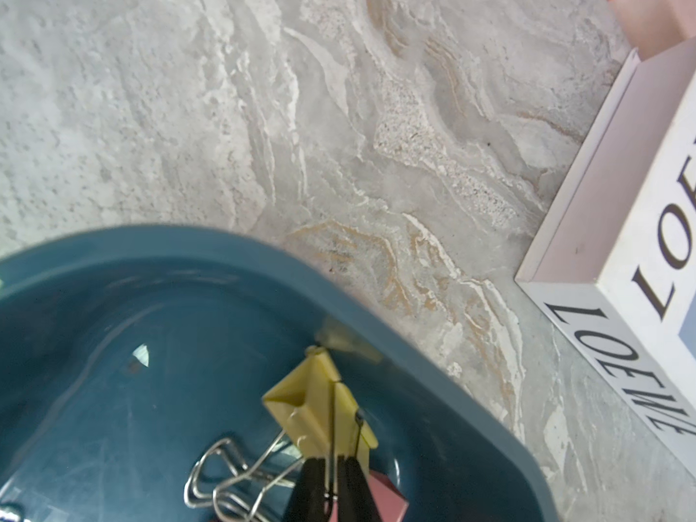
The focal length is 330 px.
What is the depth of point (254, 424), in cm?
12.5
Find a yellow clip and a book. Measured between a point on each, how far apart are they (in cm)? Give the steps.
Yellow clip: pixel (295, 402), depth: about 11.0 cm
Book: pixel (669, 270), depth: about 16.0 cm
Offset in the image plane: about 18.3 cm
Depth offset = 16.0 - 11.0 = 5.0 cm
Distance = sqrt(offset in the image plane^2 + depth offset^2) = sqrt(18.3^2 + 5.0^2) = 19.0 cm
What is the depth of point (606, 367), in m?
0.193
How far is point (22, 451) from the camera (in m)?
0.097
